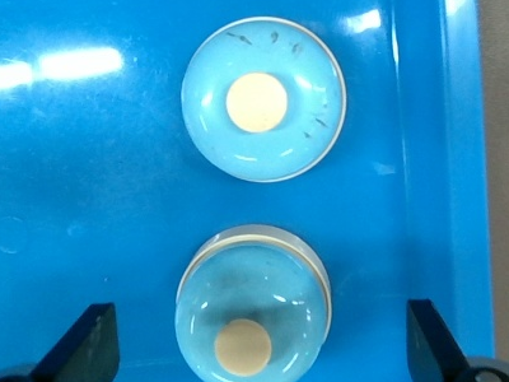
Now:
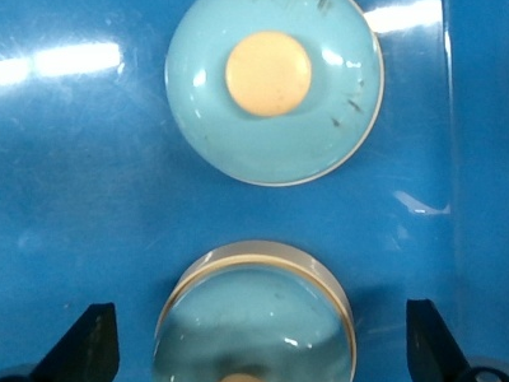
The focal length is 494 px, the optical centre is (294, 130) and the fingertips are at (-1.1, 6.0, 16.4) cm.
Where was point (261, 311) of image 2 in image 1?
[256, 275]
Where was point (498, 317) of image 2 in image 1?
[436, 270]
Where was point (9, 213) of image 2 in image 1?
[60, 208]
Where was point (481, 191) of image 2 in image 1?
[422, 176]
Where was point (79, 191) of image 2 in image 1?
[114, 189]
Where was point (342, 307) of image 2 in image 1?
[318, 271]
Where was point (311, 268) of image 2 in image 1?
[294, 243]
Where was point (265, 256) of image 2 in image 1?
[259, 236]
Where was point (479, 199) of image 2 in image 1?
[421, 181]
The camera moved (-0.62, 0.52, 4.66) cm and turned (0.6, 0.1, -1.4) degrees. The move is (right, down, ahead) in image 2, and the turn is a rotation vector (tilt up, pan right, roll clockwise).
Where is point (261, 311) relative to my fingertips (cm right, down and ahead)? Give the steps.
Same point in image 1: (256, 275)
Lens distortion: small
Without the rotation = (256, 275) rotated by (-0.6, -0.1, 1.4) degrees = (251, 280)
Disparity in y = 280 - 311 = -31 px
Pixels from centre = 280 - 130 = 150 px
Depth = (focal length · move down - pixels from centre · move ahead) / disparity = (494 · 0.52 - 150 · 4.66) / (-31) = (256.88 - 699) / (-31) = -442.12 / (-31) = 14.3 cm
Right of the camera = (x - centre x) · depth / focal length = (261 - 294) · 14.3 / 494 = -1.0 cm
Down from the camera = (y - centre y) · depth / focal length = (311 - 130) · 14.3 / 494 = 5.2 cm
Offset = (right, down, depth) - fingertips = (-1.0, 5.2, 14.3) - (-1.1, 6.0, 16.4) = (0.1, -0.8, -2.1) cm
Between the fingers? yes
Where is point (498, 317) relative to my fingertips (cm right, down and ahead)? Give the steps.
Same point in image 1: (436, 270)
Lens distortion: small
Without the rotation = (436, 270) rotated by (-0.6, -0.1, 1.4) degrees = (432, 279)
Disparity in x = 432 - 498 = -66 px
Pixels from centre = 432 - 294 = 138 px
Depth = (focal length · move right - pixels from centre · move ahead) / disparity = (494 · (-0.62) - 138 · 4.66) / (-66) = (-306.28 - 643.08) / (-66) = -949.36 / (-66) = 14.4 cm
Right of the camera = (x - centre x) · depth / focal length = (498 - 294) · 14.4 / 494 = 5.9 cm
Down from the camera = (y - centre y) · depth / focal length = (317 - 130) · 14.4 / 494 = 5.5 cm
Offset = (right, down, depth) - fingertips = (5.9, 5.5, 14.4) - (-1.1, 6.0, 16.4) = (7.0, -0.5, -2.0) cm
Between the fingers? no
